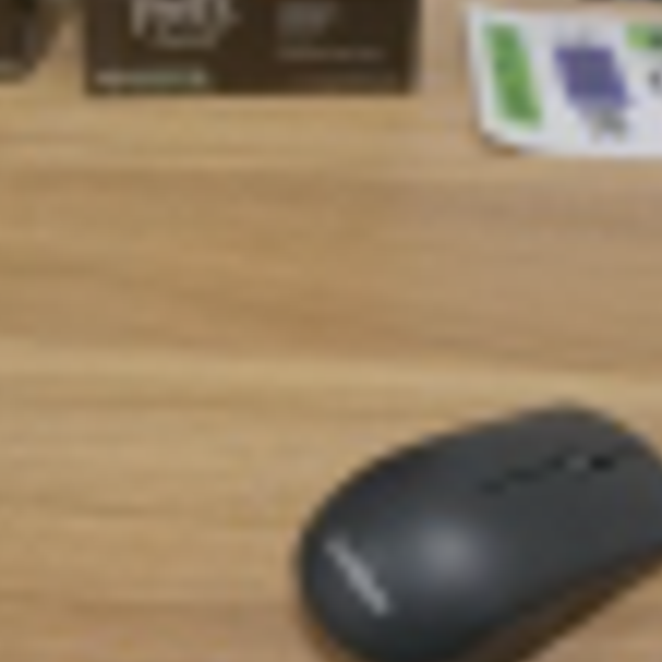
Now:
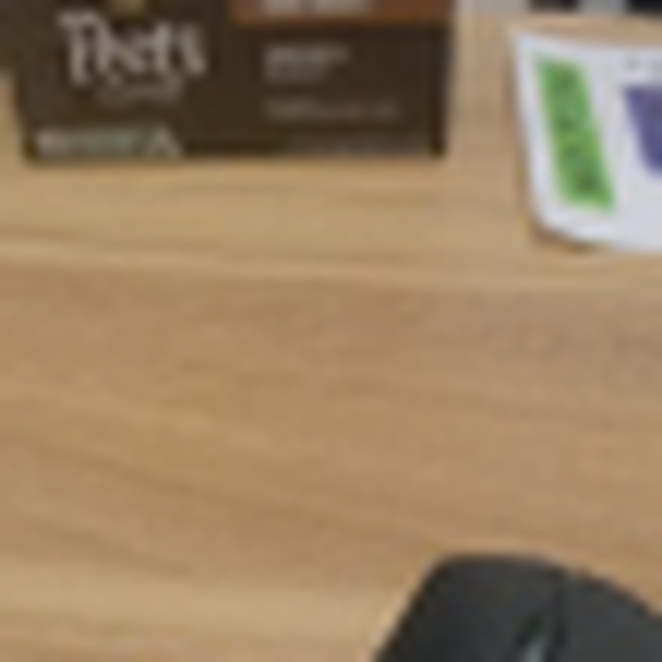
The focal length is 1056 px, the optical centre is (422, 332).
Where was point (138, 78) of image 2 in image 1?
[182, 29]
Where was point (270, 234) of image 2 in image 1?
[283, 143]
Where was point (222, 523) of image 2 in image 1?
[258, 321]
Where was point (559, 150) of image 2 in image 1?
[500, 86]
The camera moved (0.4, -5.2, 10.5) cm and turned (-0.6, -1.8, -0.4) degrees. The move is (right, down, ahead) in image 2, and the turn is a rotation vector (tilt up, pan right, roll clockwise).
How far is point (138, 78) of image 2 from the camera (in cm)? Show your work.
In image 1: (182, 29)
Lens distortion: too large to triangulate
Depth by eye ≈ 32.8 cm
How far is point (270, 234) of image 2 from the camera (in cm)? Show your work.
In image 1: (283, 143)
Lens distortion: small
Without the rotation = (283, 143) rotated by (0.6, 1.8, 0.4) degrees = (318, 131)
Shift in y = 131 - 234 = -103 px
Pixels from centre = 131 - 332 = -201 px
Depth = (focal length * move down - pixels from centre * move ahead) / shift = (1056 * (-5.2) - (-201) * 10.5) / (-103) = (-5491.2 - (-2110.5)) / (-103) = -3380.7 / (-103) = 32.8 cm
